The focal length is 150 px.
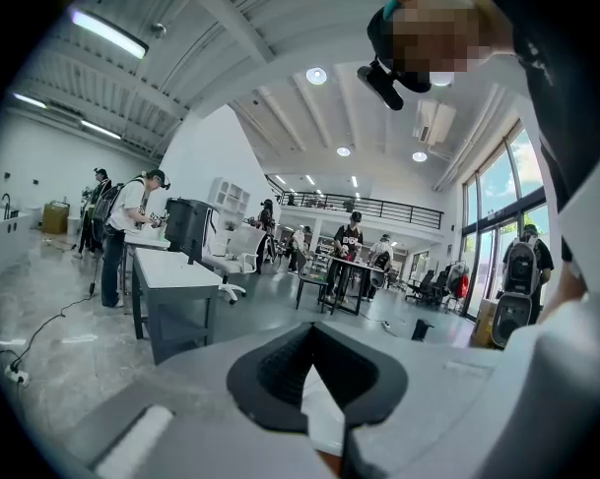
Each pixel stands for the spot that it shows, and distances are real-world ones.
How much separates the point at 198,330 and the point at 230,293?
80.2 cm

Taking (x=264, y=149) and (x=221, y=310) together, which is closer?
(x=221, y=310)

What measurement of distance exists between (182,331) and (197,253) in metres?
1.45

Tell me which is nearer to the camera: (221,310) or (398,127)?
(221,310)

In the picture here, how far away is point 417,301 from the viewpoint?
3.45 m

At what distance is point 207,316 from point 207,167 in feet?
10.09

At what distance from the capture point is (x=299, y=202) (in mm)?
6911

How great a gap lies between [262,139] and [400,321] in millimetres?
8417

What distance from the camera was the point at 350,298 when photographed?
276.9 centimetres

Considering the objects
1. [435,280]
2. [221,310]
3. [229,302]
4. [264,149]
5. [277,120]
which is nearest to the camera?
[221,310]

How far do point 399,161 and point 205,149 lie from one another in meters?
6.66

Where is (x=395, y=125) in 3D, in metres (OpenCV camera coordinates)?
(3.181, -3.931, 3.770)

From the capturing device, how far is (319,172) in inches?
251.59

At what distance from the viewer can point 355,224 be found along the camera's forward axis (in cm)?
245.1

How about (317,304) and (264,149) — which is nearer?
(317,304)

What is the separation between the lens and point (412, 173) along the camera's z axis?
4849mm

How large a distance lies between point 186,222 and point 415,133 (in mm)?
5946

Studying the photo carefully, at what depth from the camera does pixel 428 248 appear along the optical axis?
15.958 ft

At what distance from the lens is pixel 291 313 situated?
1.59m

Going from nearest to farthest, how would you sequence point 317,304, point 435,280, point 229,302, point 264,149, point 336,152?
point 229,302, point 317,304, point 435,280, point 336,152, point 264,149

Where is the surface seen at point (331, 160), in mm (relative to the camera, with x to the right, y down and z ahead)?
(1402, -3593, 6210)

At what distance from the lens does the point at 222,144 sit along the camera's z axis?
279.1 centimetres

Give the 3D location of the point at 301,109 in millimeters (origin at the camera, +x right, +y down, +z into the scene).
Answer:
(30, -4914, 4588)
